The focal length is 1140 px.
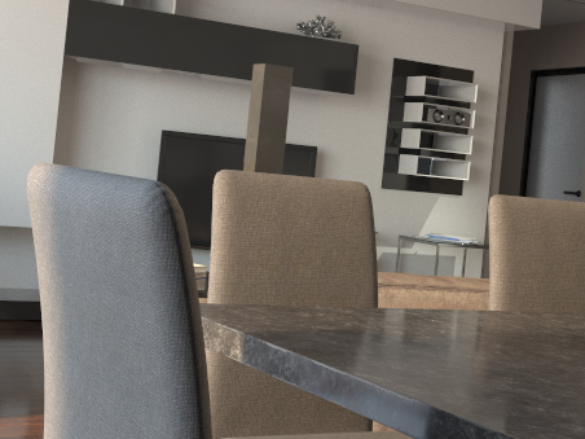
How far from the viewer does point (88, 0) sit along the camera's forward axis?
6.27m

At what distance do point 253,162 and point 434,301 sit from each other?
0.71 m

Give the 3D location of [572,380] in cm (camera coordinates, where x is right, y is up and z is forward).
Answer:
(34, -20, 141)

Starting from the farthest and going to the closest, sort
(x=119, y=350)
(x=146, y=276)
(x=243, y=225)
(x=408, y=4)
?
(x=408, y=4) > (x=243, y=225) > (x=119, y=350) > (x=146, y=276)

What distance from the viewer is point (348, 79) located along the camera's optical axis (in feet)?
23.5

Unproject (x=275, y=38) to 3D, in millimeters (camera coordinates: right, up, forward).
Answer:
(-105, 1106, 6884)

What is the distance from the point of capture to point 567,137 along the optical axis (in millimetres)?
10246

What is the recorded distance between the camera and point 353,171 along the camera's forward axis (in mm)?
7716

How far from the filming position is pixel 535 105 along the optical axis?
10.8m

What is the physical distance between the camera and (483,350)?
5.19 feet

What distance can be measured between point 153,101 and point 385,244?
1.98 m

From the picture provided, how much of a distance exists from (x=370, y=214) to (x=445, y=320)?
56 centimetres

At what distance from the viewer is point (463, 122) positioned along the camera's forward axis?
7.90 metres

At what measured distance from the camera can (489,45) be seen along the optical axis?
821 cm

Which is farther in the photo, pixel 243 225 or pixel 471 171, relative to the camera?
pixel 471 171

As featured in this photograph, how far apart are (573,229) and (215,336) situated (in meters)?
1.34

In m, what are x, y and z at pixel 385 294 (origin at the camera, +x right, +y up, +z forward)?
(0.28, -0.22, 3.43)

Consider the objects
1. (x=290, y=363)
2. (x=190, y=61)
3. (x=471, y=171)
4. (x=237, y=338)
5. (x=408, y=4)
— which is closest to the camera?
(x=290, y=363)

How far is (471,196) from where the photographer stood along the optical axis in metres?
8.25

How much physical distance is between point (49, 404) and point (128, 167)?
5694mm

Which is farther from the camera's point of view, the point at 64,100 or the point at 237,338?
the point at 64,100

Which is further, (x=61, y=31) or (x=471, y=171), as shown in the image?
(x=471, y=171)

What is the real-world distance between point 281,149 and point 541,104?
306 inches
